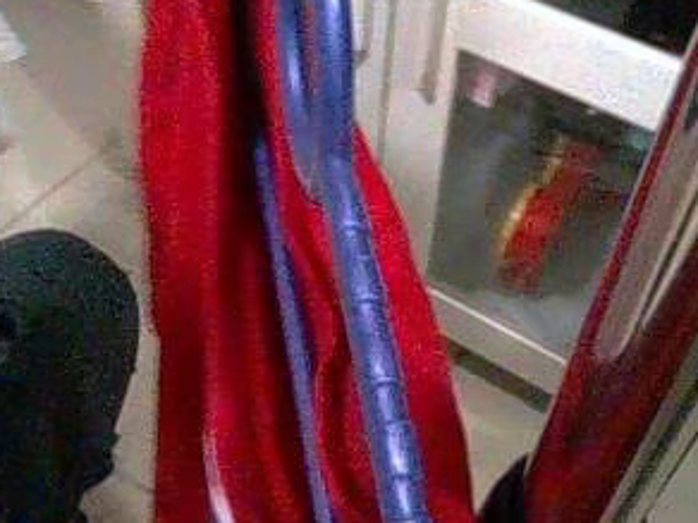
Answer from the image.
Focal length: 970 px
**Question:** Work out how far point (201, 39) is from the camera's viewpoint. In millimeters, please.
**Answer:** 181 mm

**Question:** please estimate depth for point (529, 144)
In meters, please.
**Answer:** 0.939 m

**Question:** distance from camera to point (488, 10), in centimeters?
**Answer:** 77.7 cm

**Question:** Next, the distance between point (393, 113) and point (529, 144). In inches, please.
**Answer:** 5.5 in

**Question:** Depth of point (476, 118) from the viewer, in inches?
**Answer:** 36.1 in

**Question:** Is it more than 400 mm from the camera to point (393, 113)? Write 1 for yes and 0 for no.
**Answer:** 1

